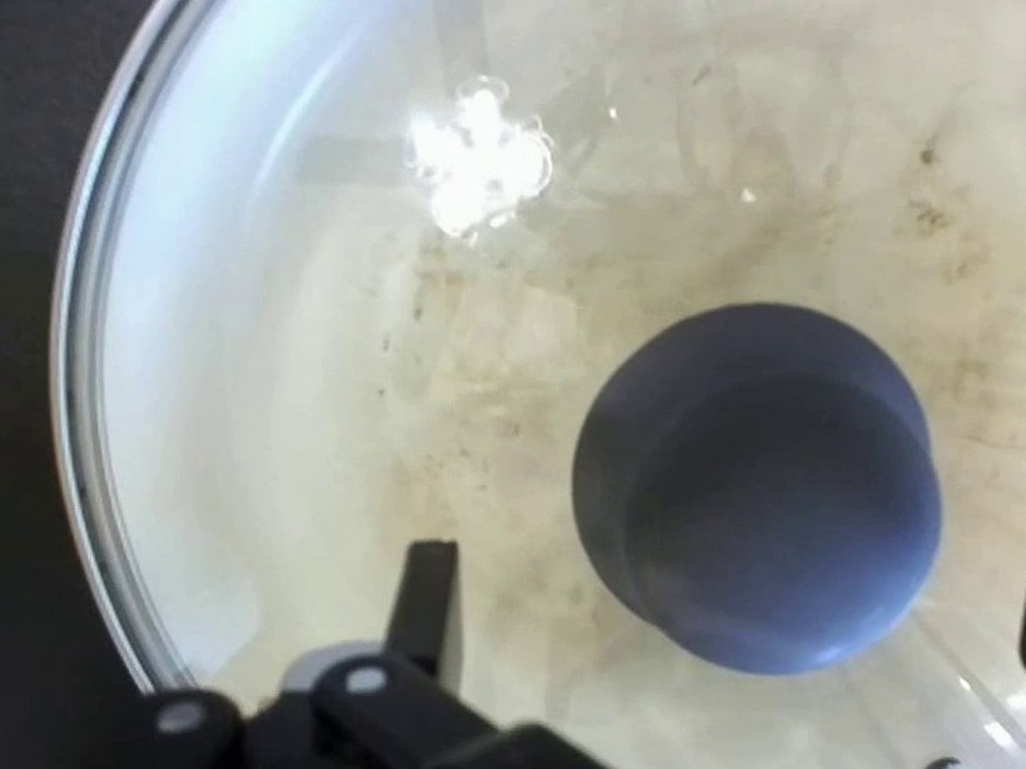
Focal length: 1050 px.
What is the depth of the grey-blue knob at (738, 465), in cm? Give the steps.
Real span ≈ 6.2 cm
Opposite edges: (612, 375), (916, 594)
Span in pixels = sqrt((916 - 612)^2 + (594 - 375)^2) = 375 px
Distance = focal length * real span / span in pixels = 1050 * 6.2 / 375 = 17.4 cm
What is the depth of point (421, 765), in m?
0.096
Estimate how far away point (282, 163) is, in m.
0.246
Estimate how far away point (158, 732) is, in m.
0.103
